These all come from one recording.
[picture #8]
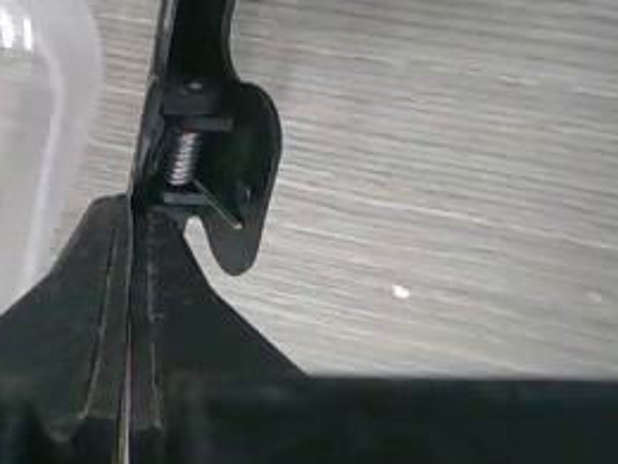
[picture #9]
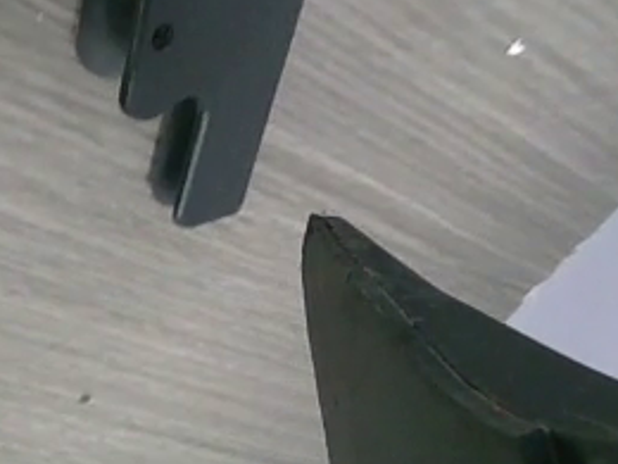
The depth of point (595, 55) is 0.238 m.
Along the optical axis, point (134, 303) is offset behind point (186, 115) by 0.040 m.
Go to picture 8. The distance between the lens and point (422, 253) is 0.233 m.
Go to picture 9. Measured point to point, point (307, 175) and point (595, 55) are 0.077 m apart.
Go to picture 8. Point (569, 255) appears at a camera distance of 0.227 m.
